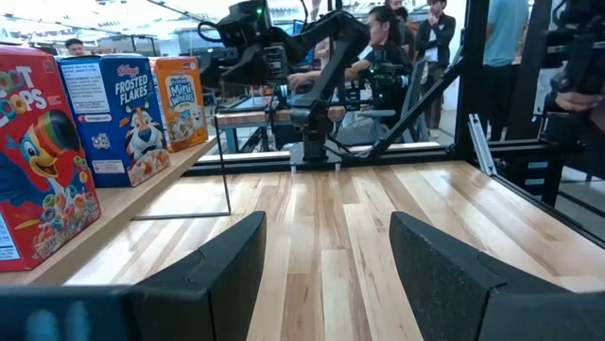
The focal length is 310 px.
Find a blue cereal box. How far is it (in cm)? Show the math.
Location: (108, 80)
Edges: (102, 56), (134, 185)
Apparent span = sqrt((134 - 102)^2 + (185 - 56)^2) = 133 px
Actual span ≈ 11.8 cm
Depth = focal length * actual span / apparent span = 310 * 11.8 / 133 = 27.5 cm
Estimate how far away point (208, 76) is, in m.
0.501
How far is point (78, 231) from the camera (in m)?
0.215
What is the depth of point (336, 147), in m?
0.836
